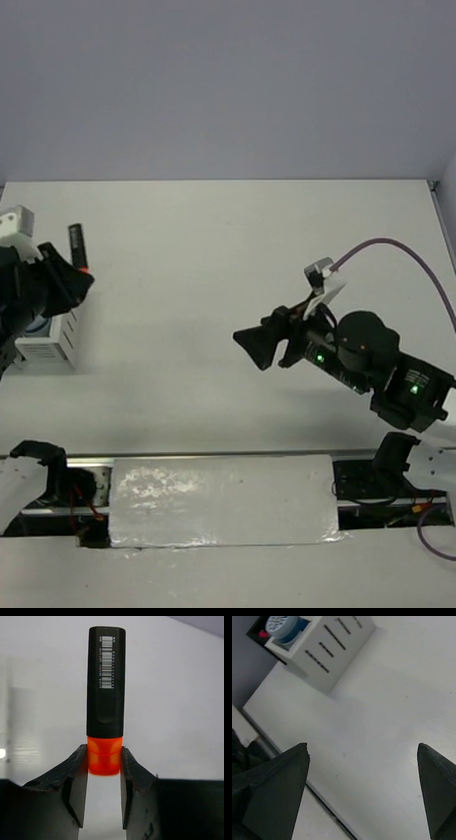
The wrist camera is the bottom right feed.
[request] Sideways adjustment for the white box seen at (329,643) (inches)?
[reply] 3.2 in to the left
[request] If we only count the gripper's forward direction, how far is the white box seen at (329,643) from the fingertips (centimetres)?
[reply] 36.0 cm
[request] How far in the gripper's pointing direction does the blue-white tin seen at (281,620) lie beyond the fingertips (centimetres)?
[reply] 34.9 cm
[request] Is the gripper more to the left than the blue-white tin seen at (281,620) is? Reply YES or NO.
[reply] NO
